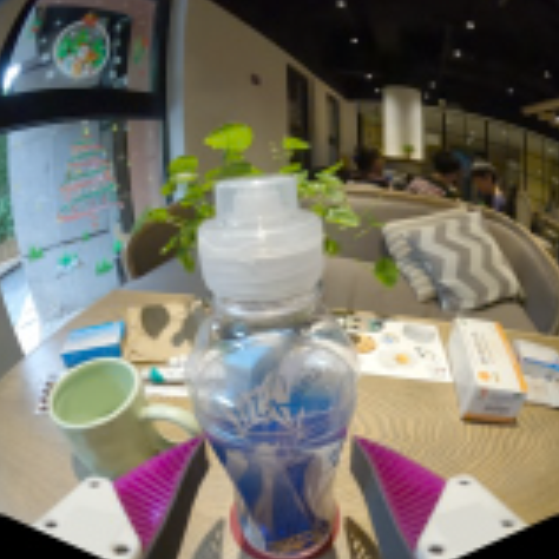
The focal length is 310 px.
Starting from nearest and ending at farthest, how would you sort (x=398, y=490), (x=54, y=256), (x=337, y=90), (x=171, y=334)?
(x=398, y=490)
(x=171, y=334)
(x=54, y=256)
(x=337, y=90)

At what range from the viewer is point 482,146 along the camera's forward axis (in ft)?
15.088

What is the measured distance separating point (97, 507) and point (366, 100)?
644.8cm

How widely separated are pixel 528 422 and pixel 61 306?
1493mm

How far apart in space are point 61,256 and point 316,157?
414.0cm

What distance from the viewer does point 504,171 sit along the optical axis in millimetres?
4556

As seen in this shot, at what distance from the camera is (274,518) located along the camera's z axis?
0.382ft

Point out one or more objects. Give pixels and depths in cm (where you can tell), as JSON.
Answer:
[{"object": "clear water bottle", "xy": [267, 408]}, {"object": "round table", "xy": [426, 433], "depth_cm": 27.0}]

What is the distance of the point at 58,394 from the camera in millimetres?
228

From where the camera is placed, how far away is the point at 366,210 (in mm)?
1343

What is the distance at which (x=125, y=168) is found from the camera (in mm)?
1372

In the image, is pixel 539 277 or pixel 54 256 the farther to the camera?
pixel 54 256

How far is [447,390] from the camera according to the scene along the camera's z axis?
32.8 cm

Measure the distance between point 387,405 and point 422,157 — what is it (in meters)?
5.176

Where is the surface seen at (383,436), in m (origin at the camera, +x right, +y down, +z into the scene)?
(0.108, 0.157, 0.273)

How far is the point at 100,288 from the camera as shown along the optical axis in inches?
51.55

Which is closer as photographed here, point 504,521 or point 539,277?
point 504,521

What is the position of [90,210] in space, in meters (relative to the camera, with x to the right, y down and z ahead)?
(-0.853, -0.345, 1.191)
